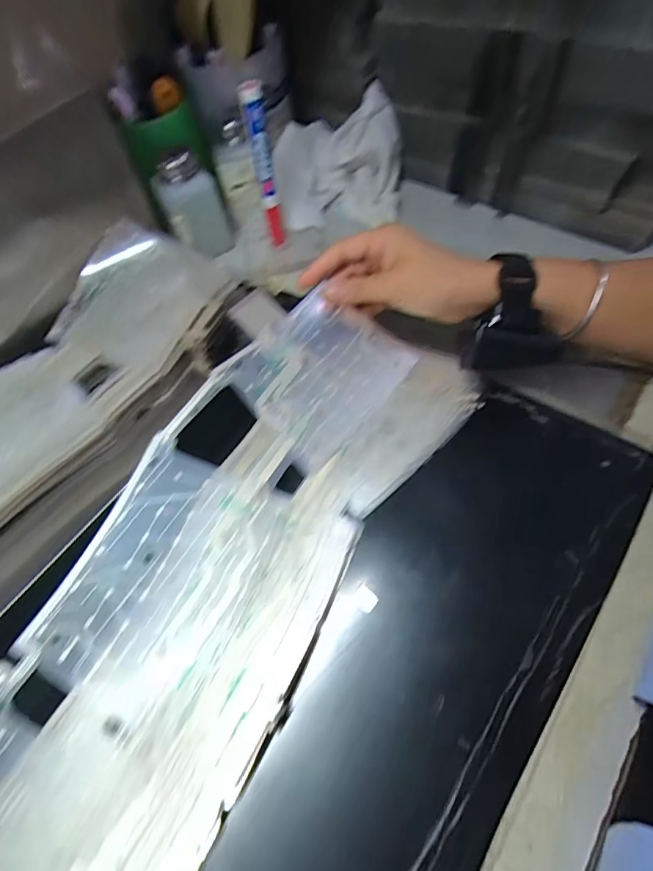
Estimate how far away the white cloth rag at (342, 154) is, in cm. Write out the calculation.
Edge pixels: (375, 79), (374, 227)
True span across the line of sight ≈ 15.3 cm
Span in the image = √((375 - 374)² + (227 - 79)²) = 148 px
Focal length ≈ 460 px
Distance = focal length · true span / span in the image = 460 · 15.3 / 148 = 47.6 cm
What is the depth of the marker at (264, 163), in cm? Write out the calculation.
Edge pixels: (248, 79), (275, 247)
True span across the line of sight ≈ 16.2 cm
Span in the image = √((275 - 248)² + (247 - 79)²) = 170 px
Distance = focal length · true span / span in the image = 460 · 16.2 / 170 = 43.8 cm
